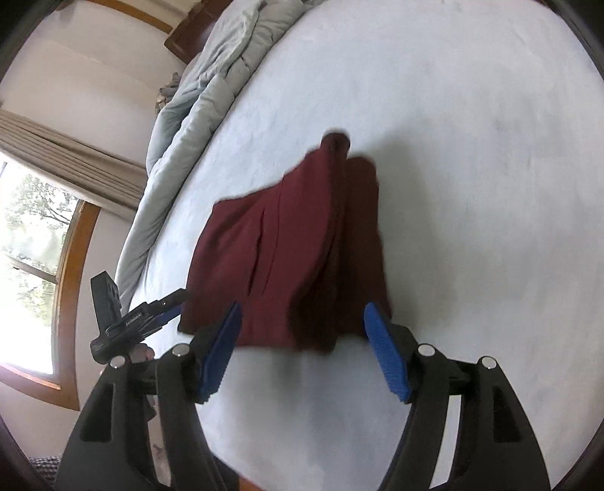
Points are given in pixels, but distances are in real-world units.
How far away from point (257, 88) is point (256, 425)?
831 mm

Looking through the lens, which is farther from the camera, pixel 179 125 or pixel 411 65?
pixel 179 125

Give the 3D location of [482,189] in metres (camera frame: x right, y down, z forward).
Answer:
(0.146, -0.049, 0.141)

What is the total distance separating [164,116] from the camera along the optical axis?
30.50 inches

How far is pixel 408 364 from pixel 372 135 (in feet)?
0.827

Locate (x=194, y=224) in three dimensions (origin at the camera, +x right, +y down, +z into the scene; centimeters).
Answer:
(-26.5, -6.1, 52.6)

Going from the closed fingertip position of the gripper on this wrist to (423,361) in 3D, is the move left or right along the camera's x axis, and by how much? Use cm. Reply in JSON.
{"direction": "right", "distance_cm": 4.0}

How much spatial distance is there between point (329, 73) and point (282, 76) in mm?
230

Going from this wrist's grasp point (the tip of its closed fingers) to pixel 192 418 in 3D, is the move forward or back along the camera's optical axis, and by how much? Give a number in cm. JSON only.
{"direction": "back", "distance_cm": 8.7}

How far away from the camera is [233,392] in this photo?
0.259 metres

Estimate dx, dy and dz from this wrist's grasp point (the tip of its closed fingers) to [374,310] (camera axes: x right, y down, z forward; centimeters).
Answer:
(3.3, -0.8, -2.6)

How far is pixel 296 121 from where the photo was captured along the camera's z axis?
0.373m

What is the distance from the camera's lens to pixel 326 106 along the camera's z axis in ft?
1.071

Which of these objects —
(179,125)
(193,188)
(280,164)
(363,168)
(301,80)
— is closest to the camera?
(363,168)

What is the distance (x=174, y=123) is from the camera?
81.8 centimetres

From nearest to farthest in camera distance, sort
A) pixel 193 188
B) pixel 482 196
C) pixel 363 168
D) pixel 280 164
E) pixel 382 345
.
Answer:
pixel 382 345 < pixel 482 196 < pixel 363 168 < pixel 280 164 < pixel 193 188

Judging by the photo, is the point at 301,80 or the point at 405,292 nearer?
the point at 405,292

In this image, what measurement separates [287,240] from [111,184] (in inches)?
61.03

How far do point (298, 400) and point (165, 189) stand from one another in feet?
2.572

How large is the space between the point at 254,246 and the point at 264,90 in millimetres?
577

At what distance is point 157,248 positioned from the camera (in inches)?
27.48

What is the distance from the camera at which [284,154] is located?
1.182ft

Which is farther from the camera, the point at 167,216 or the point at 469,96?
the point at 167,216

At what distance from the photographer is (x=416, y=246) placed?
17.2 centimetres

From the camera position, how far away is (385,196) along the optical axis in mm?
206

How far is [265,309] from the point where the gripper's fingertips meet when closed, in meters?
0.068

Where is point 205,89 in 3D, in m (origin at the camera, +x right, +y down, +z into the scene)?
(-0.368, -0.605, 0.665)
